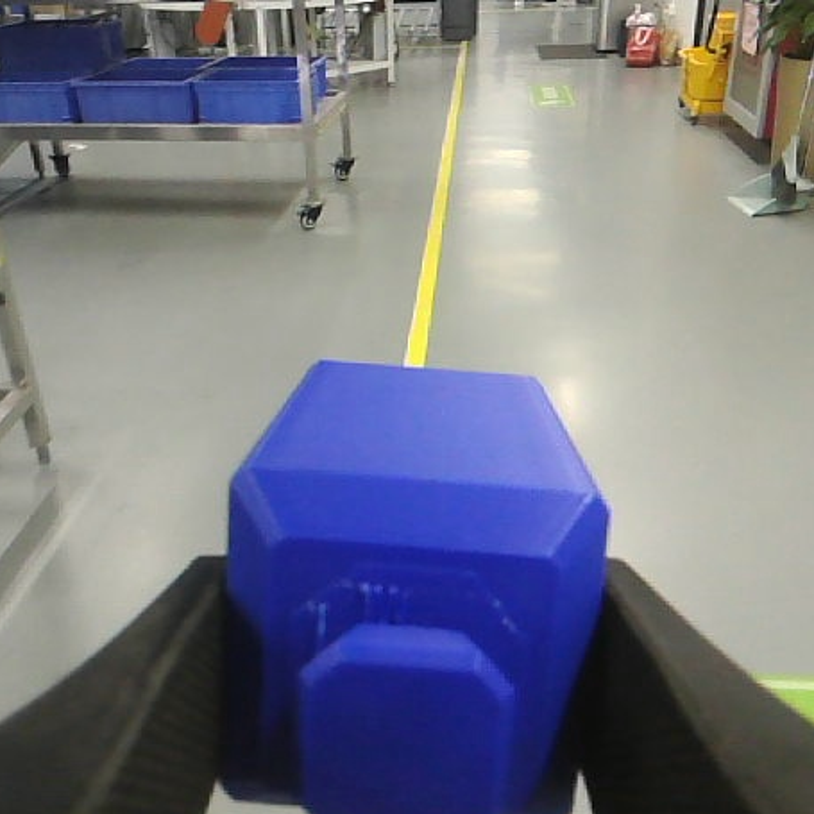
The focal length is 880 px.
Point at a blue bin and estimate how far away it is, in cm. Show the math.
Location: (419, 510)
Opposite edges: (229, 589), (596, 616)
Span in pixels = √((596 - 229)² + (616 - 589)²) = 368 px
Physical span ≈ 4.4 cm
Depth = focal length × physical span / span in pixels = 880 × 4.4 / 368 = 10.5 cm
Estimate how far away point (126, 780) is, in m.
0.074
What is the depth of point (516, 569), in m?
0.096
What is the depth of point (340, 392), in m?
0.144
